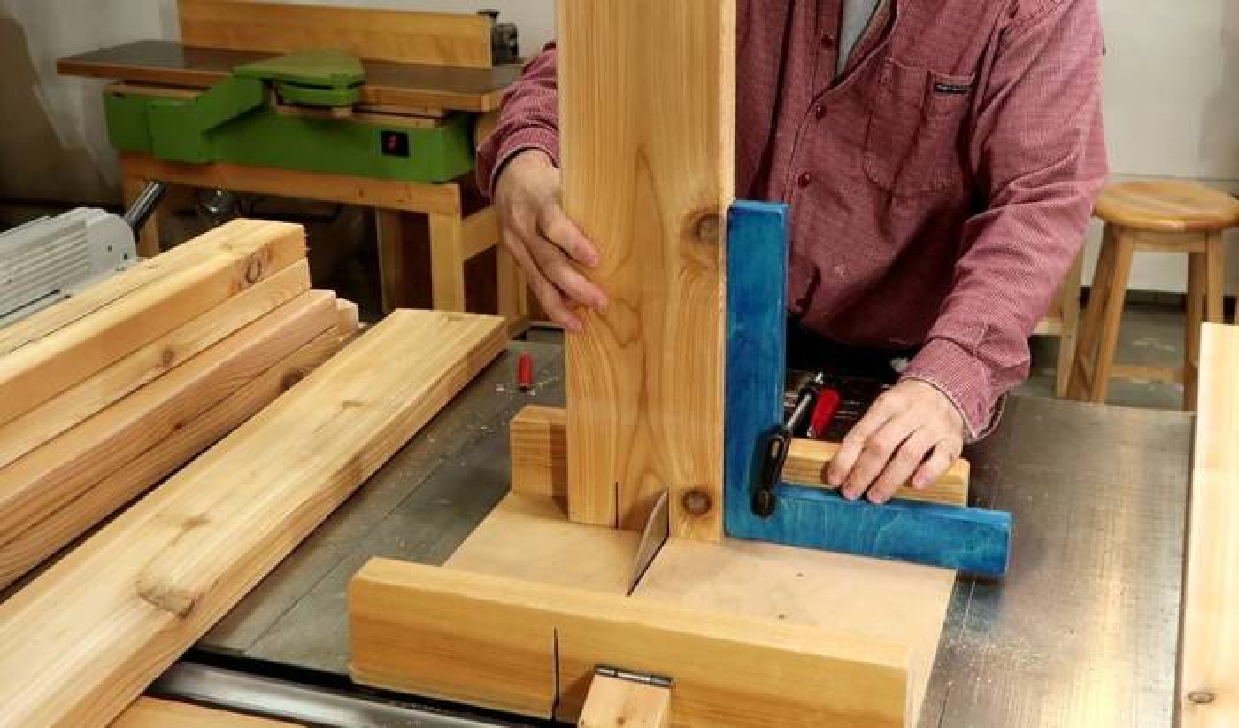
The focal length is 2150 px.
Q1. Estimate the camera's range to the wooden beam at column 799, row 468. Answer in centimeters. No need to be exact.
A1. 219 cm

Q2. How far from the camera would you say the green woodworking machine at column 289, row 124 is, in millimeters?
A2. 4139 mm

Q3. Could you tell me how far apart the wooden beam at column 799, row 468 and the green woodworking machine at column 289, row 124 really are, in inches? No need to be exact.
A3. 86 in

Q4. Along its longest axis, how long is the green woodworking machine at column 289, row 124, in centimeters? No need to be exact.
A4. 71 cm

